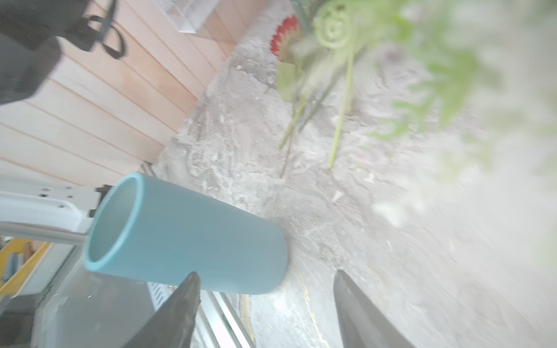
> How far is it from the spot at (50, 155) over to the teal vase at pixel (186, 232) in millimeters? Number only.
651
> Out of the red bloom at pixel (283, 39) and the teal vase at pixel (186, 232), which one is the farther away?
red bloom
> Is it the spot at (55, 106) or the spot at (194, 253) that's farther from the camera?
spot at (55, 106)
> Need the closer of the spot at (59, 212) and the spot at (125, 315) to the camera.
spot at (59, 212)
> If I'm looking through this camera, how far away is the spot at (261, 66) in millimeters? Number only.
526
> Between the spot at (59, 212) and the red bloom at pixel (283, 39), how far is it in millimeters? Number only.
487
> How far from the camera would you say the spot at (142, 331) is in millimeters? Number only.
61
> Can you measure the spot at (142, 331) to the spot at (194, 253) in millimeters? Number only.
106
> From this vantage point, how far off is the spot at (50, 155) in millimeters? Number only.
533
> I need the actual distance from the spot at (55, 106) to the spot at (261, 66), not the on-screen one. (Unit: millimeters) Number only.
540
